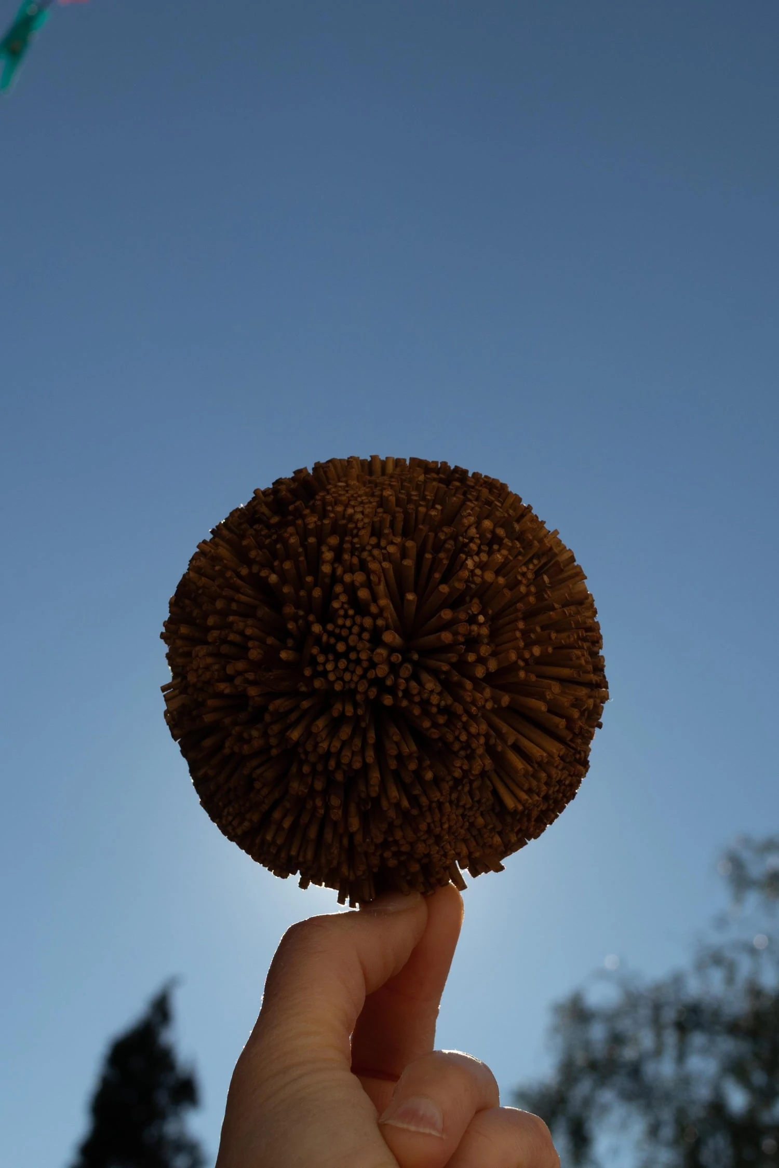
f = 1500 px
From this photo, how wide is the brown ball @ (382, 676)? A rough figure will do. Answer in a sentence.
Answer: The width of the brown ball @ (382, 676) is 10 cm.
